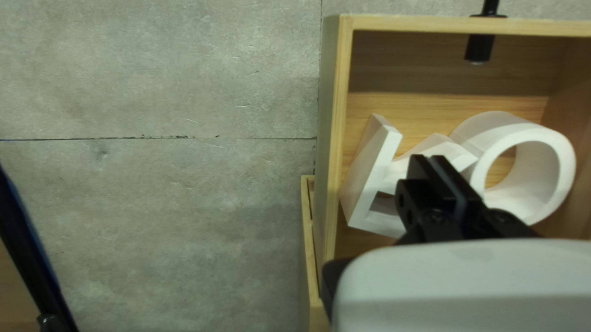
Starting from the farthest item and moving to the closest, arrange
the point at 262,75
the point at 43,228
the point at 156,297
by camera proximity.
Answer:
the point at 156,297, the point at 43,228, the point at 262,75

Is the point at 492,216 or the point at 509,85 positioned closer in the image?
the point at 492,216

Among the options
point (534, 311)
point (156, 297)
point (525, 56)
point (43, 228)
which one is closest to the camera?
point (534, 311)

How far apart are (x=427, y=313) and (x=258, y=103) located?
25.5 cm

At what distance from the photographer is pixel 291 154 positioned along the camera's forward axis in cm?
32.2

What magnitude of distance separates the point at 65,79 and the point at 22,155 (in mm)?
96

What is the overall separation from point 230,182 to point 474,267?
28.3 centimetres

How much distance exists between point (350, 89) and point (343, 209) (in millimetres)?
78

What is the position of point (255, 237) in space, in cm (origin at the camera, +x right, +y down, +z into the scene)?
(-4.5, 8.1, 37.0)

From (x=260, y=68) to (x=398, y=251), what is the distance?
23.6cm

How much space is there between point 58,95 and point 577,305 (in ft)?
1.186

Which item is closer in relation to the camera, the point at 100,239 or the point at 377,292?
the point at 377,292

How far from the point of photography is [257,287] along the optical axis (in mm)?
406

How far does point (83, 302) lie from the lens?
0.412 m

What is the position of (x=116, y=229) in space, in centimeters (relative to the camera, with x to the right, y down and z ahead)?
(-19.7, 6.9, 36.0)

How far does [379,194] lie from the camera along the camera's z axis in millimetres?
216

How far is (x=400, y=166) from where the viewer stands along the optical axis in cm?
20.3

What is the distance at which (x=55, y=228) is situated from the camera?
0.358 metres

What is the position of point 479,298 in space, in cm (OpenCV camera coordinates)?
(3.8, 2.7, 6.8)

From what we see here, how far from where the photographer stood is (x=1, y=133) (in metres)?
0.307

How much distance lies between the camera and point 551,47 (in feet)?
0.657

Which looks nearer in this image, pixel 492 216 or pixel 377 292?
pixel 377 292

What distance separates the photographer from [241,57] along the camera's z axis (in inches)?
11.00
